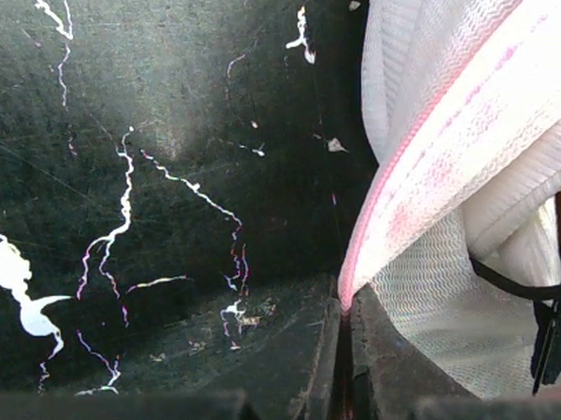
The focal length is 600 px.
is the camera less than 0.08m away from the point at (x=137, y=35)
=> Nope
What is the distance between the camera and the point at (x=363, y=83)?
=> 0.170m
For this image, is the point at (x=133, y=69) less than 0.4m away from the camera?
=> Yep
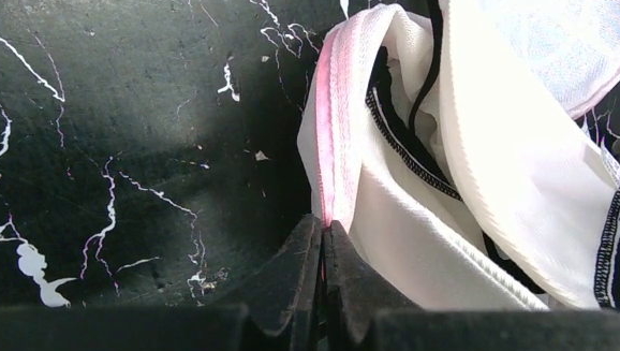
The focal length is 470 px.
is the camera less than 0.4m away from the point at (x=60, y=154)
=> Yep
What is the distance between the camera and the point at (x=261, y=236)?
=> 0.218m
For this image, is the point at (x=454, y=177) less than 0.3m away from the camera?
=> Yep
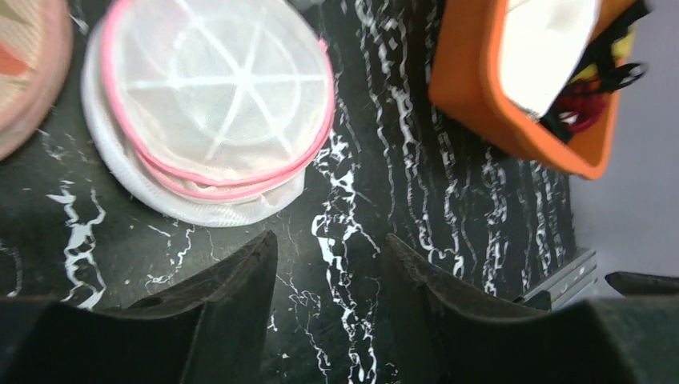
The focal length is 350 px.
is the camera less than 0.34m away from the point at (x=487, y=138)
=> Nope
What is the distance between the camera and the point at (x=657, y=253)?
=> 0.596m
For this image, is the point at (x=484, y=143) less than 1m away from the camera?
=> Yep
